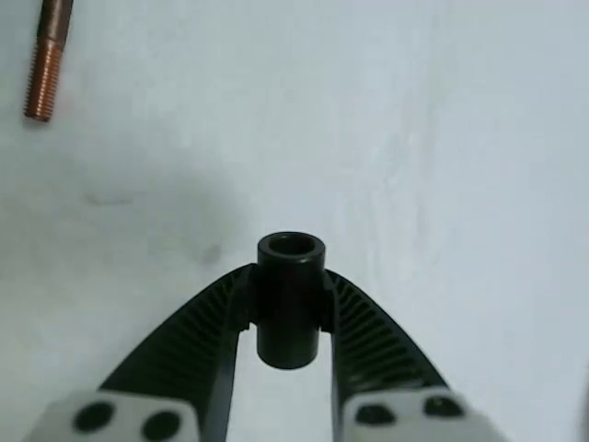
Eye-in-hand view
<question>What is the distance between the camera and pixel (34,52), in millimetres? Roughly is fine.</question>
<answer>165 mm</answer>
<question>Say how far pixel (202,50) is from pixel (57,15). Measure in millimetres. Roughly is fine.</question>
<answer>55 mm</answer>
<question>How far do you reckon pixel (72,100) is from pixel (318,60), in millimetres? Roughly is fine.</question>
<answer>102 mm</answer>
